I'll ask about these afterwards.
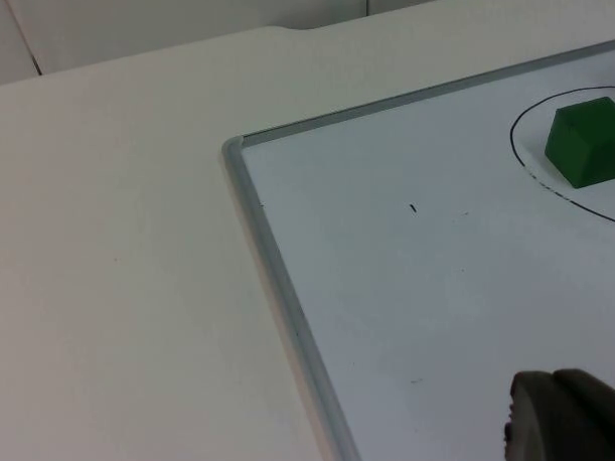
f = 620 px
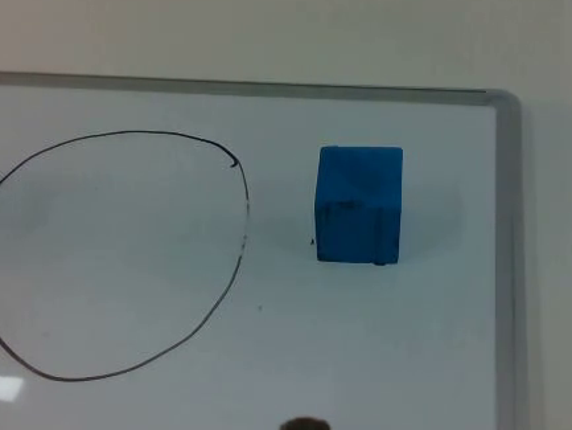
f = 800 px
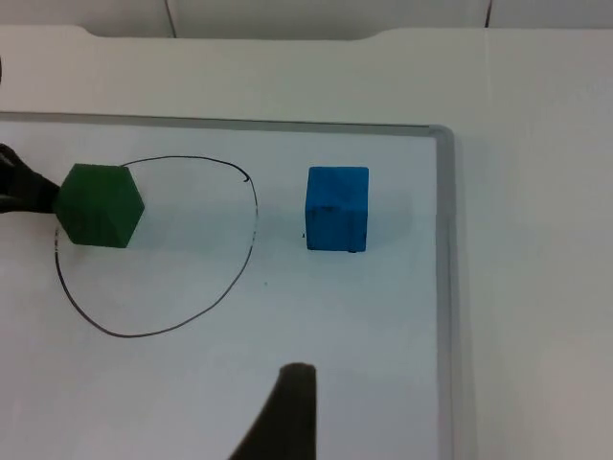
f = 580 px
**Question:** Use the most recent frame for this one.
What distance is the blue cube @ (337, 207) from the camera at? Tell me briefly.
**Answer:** 43.7 cm or so.

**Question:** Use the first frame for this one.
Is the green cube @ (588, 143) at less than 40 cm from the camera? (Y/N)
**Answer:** N.

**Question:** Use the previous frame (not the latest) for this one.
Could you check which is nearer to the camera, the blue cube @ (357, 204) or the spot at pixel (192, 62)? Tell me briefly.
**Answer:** Looks like the blue cube @ (357, 204).

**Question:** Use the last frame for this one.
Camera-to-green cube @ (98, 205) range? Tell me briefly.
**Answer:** Approximately 45.8 cm.

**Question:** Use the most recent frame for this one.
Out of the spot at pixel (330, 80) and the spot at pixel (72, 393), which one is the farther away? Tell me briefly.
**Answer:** The farther one is the spot at pixel (330, 80).

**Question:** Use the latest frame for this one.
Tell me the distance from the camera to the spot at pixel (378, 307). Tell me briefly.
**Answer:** 43.6 cm or so.

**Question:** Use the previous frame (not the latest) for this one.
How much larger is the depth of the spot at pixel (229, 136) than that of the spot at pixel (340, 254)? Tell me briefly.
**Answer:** Close to 9.3 cm.

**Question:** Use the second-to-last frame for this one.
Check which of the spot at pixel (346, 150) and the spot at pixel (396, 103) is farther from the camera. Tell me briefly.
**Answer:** the spot at pixel (396, 103)

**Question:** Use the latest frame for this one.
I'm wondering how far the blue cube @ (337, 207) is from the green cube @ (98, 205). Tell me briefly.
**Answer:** The distance is about 18.7 cm.

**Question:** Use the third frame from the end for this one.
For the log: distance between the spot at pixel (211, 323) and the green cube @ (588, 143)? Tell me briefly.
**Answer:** ~32.7 cm

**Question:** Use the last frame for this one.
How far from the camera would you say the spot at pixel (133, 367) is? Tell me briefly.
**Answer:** It's roughly 41.9 cm from the lens.

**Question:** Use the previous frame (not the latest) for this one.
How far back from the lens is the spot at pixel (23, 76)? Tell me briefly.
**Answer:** Somewhere near 63.1 cm.

